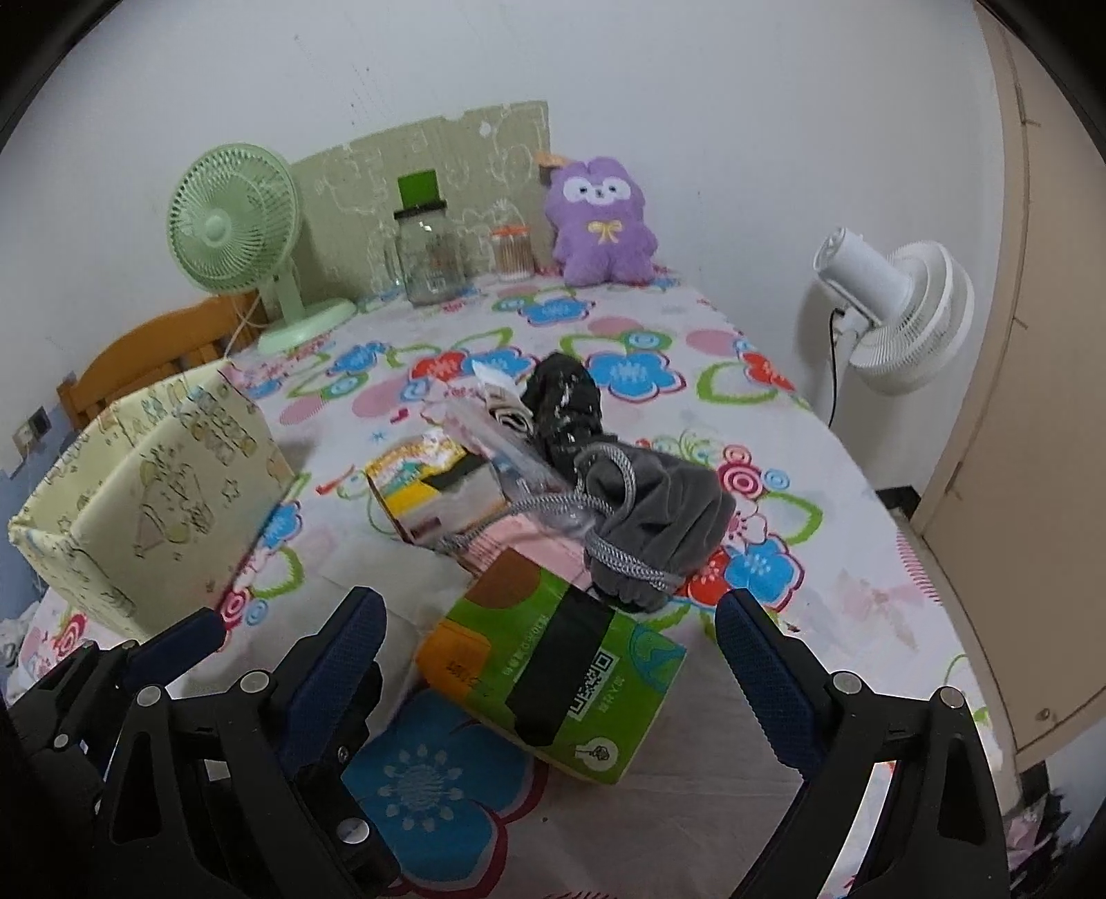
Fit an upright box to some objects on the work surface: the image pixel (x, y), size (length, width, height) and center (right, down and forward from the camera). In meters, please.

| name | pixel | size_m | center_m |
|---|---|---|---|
| green box | [573, 680] | [0.068, 0.052, 0.039] | [0.001, 0.073, 0.123] |
| gray drawstring pouch | [662, 516] | [0.106, 0.036, 0.062] | [0.012, 0.031, 0.159] |

